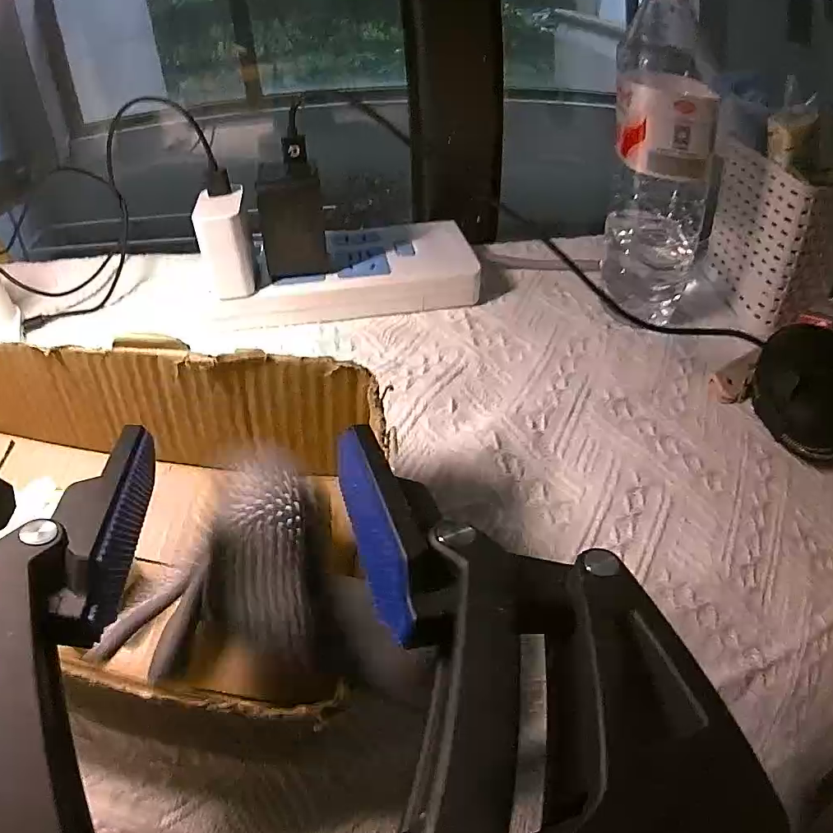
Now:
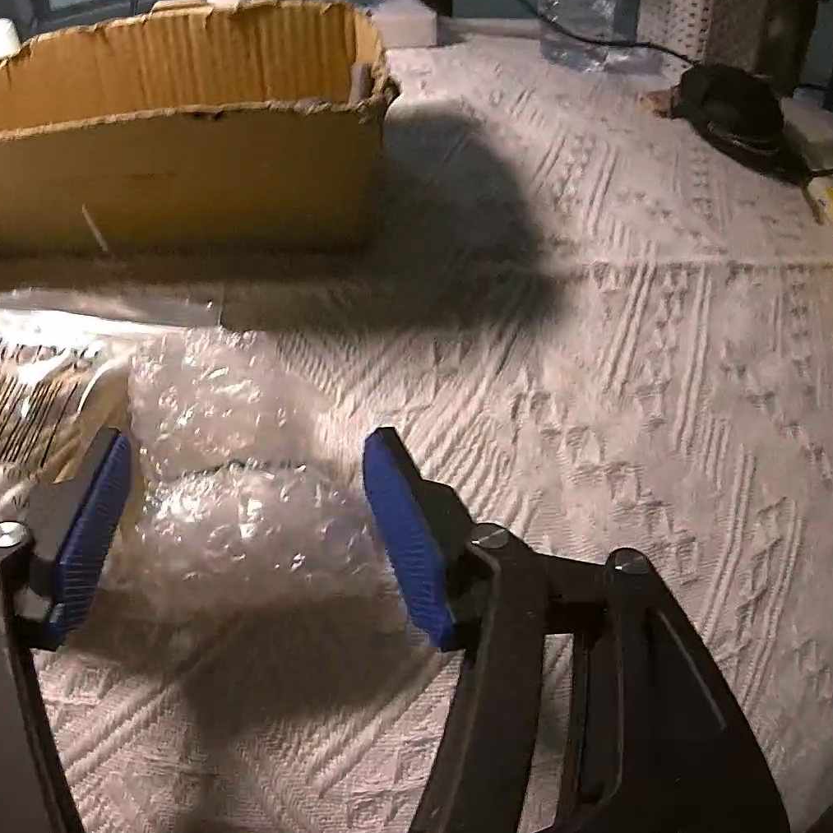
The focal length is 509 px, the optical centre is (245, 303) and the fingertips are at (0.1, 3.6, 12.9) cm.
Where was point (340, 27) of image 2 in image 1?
[346, 389]
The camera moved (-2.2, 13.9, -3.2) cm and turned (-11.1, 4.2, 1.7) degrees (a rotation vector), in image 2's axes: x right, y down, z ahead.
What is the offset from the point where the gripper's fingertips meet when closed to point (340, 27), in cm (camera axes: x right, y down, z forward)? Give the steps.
In image 1: (346, 389)
Lens distortion: too large to triangulate
Depth ≈ 23.4 cm
Right of the camera ≈ 4.9 cm
Down from the camera ≈ -14.4 cm
Offset = (right, down, depth) - fingertips = (4.9, -14.4, 23.4) - (0.1, 3.6, 12.9) = (4.8, -18.0, 10.5) cm
If I closed now, would that point be between the fingertips? no
